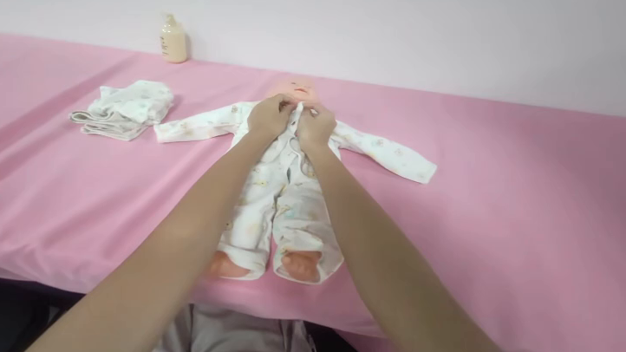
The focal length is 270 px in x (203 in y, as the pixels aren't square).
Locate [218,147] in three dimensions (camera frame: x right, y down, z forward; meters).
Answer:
(-0.174, -0.069, 0.471)

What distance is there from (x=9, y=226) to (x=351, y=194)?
41.5 centimetres

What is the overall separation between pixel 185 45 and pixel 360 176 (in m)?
0.735

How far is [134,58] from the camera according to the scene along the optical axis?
2.295 feet

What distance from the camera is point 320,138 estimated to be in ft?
1.292

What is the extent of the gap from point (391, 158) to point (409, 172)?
1.63 inches

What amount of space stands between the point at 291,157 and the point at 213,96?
0.370m

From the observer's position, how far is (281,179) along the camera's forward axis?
15.76 inches

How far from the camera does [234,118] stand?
476 mm

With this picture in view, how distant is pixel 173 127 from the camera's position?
45.4 centimetres

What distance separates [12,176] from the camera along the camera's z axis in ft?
1.064

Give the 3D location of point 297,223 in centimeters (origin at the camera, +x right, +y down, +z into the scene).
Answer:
(-2.1, 7.0, 33.2)

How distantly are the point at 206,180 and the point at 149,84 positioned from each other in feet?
1.333

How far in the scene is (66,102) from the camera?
459 millimetres

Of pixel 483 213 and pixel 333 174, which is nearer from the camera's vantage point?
pixel 333 174

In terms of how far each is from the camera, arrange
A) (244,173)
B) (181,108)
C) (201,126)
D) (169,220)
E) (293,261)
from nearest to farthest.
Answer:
(169,220)
(293,261)
(244,173)
(201,126)
(181,108)

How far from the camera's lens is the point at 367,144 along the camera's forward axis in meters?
0.507

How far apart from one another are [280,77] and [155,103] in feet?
1.450

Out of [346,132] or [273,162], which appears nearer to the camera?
[273,162]

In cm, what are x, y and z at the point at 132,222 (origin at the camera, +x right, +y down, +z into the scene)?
(-23.0, 8.0, 32.4)

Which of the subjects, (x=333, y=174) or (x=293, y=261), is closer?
(x=293, y=261)

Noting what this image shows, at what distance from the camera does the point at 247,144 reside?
344 millimetres

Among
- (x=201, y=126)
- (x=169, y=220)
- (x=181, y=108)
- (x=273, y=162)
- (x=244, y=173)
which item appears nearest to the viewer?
(x=169, y=220)
